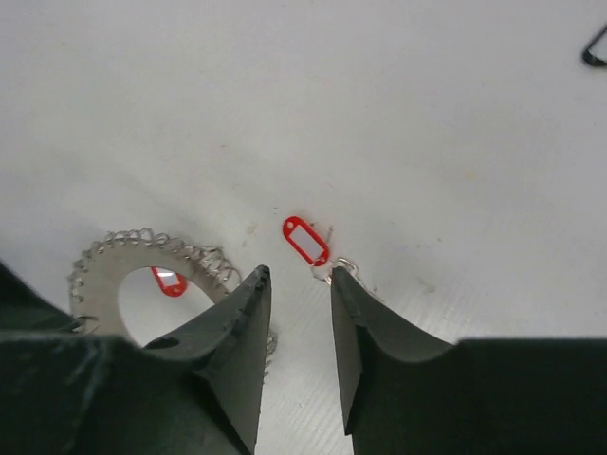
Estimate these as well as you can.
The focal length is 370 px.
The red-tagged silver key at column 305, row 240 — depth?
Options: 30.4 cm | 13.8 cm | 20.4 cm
30.4 cm

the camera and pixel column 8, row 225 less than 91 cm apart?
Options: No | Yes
Yes

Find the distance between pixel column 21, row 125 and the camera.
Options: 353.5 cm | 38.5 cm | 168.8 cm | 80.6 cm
38.5 cm

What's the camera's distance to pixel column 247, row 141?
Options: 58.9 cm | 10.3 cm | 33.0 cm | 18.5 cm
33.0 cm

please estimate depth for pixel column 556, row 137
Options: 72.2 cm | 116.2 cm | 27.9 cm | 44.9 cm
27.9 cm

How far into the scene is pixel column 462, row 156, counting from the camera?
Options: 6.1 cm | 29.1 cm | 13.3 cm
29.1 cm

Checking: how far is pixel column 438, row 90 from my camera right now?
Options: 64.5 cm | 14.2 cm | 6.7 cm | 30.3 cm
30.3 cm

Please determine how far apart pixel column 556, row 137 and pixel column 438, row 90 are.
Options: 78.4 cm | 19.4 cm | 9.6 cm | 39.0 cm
9.6 cm

